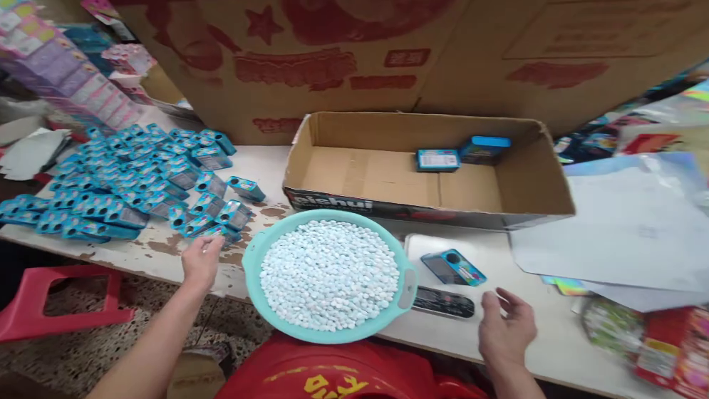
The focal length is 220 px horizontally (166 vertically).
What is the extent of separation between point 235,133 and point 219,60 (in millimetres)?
261

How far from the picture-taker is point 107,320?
2.618 ft

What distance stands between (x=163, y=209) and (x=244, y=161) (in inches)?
11.57

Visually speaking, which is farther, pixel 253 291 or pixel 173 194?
pixel 173 194

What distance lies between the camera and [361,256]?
1.546 ft

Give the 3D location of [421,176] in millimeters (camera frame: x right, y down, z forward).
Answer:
(174, -84, 683)

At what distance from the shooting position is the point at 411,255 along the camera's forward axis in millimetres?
540

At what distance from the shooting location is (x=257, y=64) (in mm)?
409

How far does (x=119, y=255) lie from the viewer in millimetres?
469

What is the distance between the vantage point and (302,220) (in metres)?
0.494

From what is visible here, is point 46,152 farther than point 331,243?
Yes

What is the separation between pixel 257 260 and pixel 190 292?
0.142 meters

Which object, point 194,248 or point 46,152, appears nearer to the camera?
point 194,248

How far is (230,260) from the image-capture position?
510 millimetres

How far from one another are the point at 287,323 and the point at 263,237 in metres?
0.205

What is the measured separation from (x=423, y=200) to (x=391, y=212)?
160 millimetres

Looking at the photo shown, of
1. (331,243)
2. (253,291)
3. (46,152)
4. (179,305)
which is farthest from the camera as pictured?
(46,152)

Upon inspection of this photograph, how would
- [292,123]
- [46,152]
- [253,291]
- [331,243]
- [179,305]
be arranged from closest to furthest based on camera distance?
1. [179,305]
2. [253,291]
3. [331,243]
4. [292,123]
5. [46,152]

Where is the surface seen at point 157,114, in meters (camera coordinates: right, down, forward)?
(-0.737, -0.429, 0.699)

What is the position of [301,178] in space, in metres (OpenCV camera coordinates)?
(-0.154, -0.079, 0.627)

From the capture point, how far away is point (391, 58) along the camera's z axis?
1.414 ft

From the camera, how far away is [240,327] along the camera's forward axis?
3.108ft

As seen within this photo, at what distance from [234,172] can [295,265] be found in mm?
411
